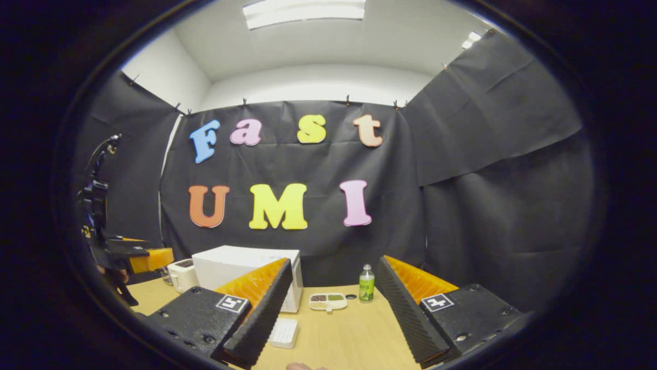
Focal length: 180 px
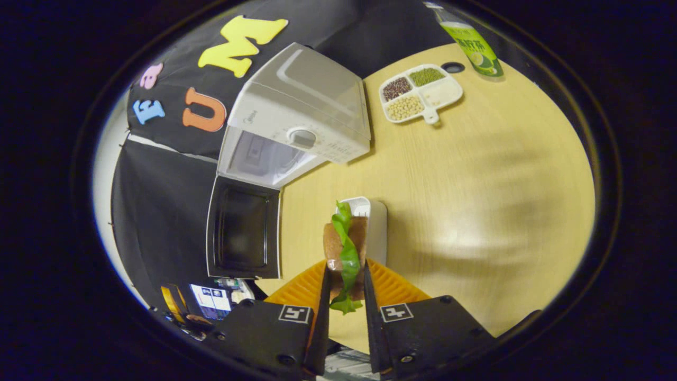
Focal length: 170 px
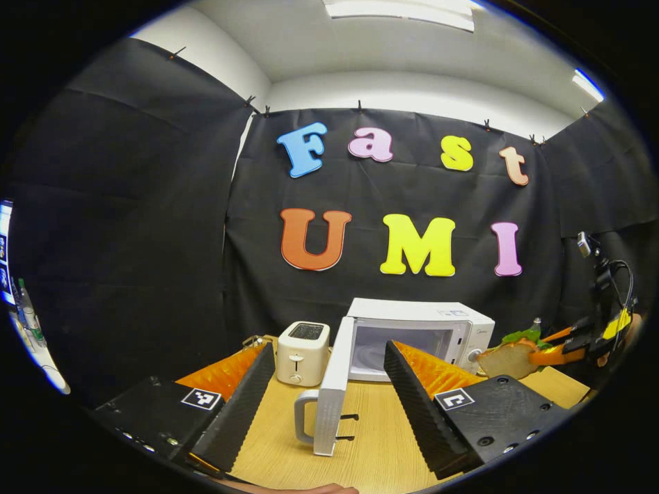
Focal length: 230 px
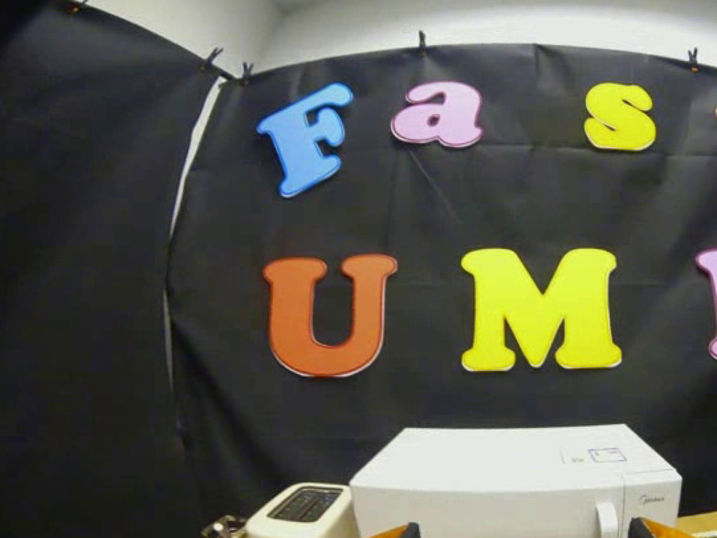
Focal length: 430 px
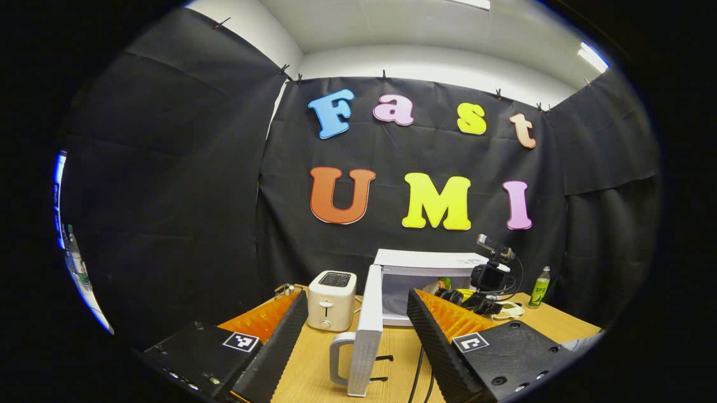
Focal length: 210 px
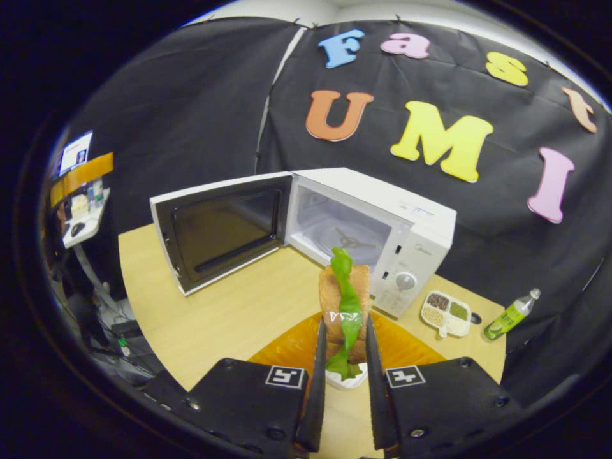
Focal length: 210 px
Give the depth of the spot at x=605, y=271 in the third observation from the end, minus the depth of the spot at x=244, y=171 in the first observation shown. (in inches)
-8.2 inches
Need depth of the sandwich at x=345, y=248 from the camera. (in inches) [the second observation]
about 4.9 inches
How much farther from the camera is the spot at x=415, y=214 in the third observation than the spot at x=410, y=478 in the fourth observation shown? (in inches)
19.6 inches
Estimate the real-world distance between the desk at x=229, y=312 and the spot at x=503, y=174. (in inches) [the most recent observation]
about 37.0 inches
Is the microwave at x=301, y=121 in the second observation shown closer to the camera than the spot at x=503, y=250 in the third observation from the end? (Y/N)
Y
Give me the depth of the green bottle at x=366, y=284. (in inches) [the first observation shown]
about 23.1 inches
